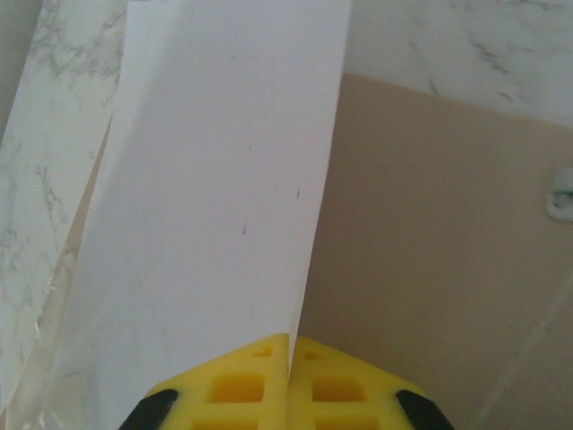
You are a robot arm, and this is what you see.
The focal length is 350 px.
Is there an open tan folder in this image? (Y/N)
Y
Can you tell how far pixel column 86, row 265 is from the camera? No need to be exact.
roughly 9 in
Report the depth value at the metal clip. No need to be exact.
roughly 3 in
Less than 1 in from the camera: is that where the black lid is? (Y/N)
This photo doesn't show any black lid.
